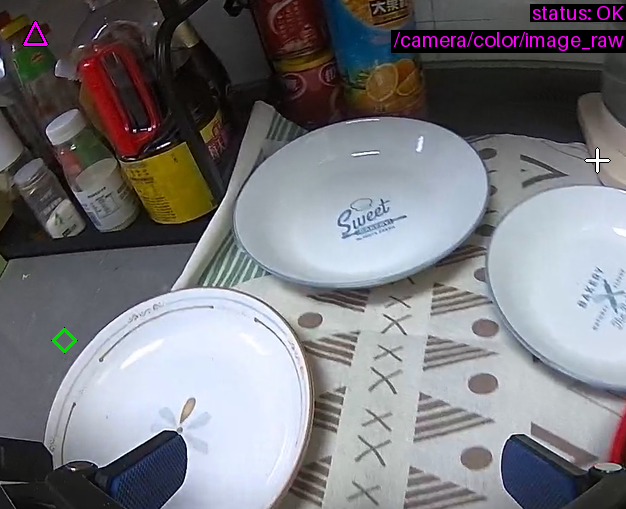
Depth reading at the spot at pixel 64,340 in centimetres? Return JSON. {"answer_cm": 41.7}
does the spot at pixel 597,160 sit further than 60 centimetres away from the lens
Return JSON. {"answer": false}
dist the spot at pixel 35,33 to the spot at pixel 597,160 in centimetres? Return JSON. {"answer_cm": 54.3}
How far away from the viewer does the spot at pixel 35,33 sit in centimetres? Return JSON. {"answer_cm": 40.5}
